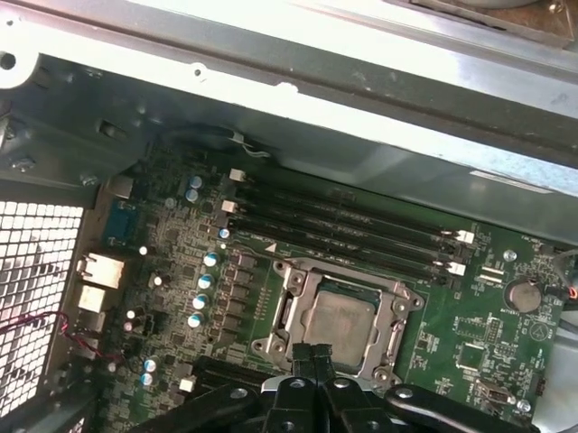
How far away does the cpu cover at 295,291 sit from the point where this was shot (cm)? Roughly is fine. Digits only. 24
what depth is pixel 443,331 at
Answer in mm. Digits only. 238
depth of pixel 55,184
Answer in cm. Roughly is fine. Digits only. 16
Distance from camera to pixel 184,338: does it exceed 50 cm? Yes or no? no
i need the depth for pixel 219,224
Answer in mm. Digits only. 232
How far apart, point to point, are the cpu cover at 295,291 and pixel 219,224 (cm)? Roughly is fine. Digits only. 7
